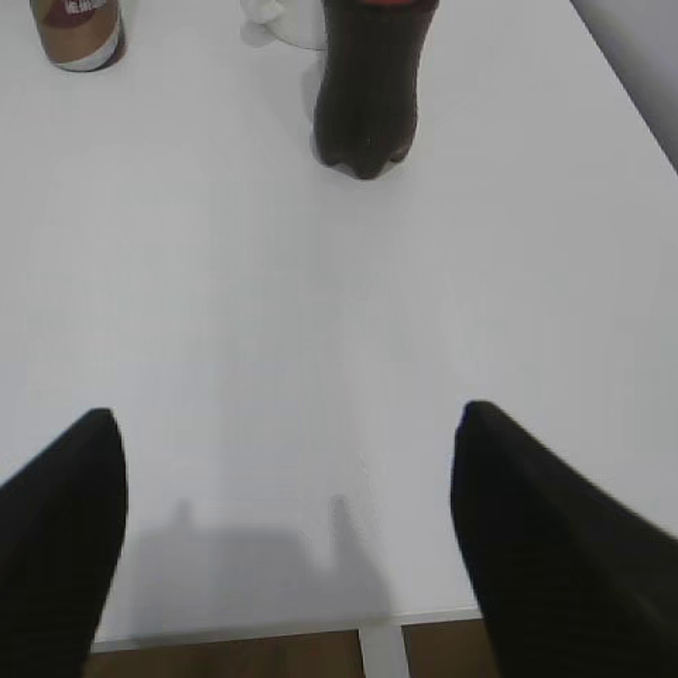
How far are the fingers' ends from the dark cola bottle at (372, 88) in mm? 277
